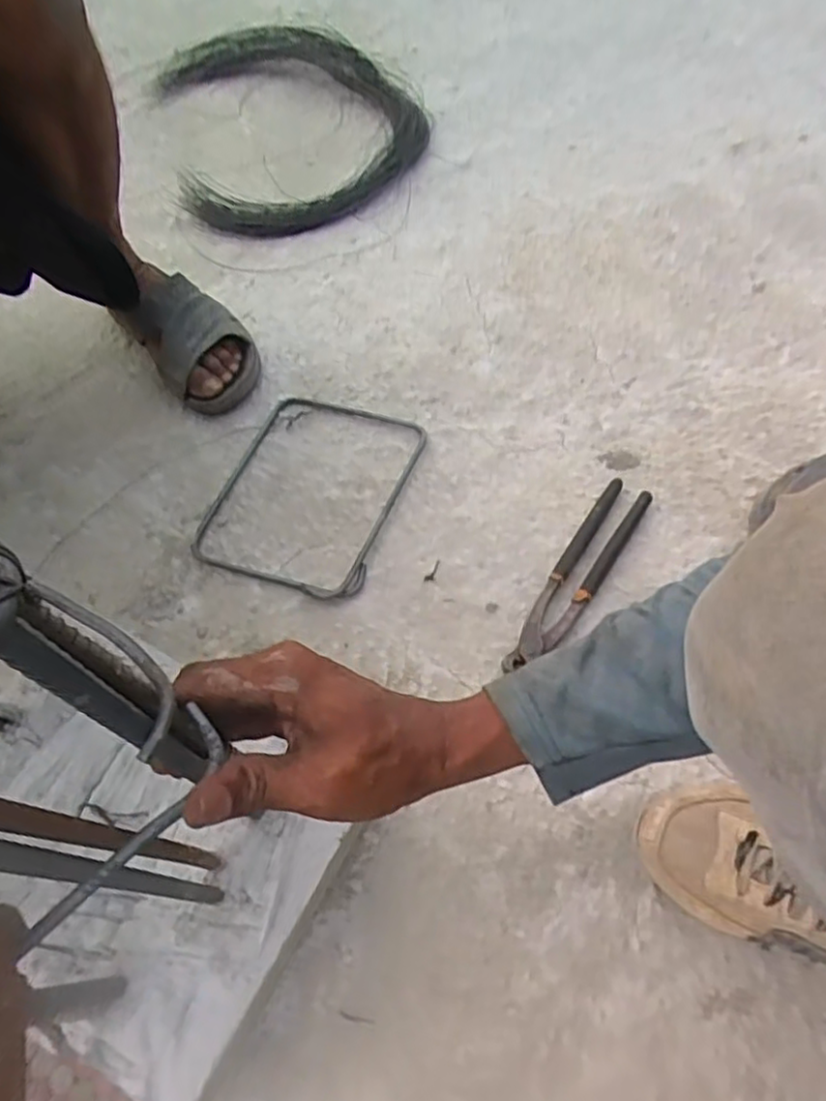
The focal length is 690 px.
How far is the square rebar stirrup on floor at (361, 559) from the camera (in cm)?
69.1
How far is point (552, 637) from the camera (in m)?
0.616
